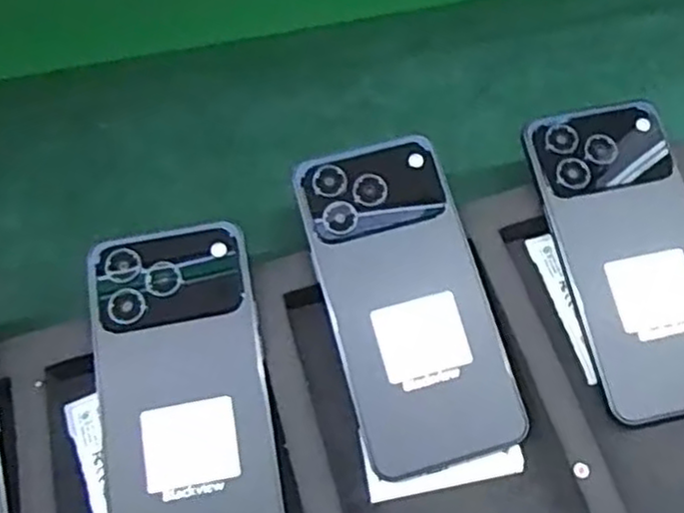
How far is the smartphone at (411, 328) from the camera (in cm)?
35.7
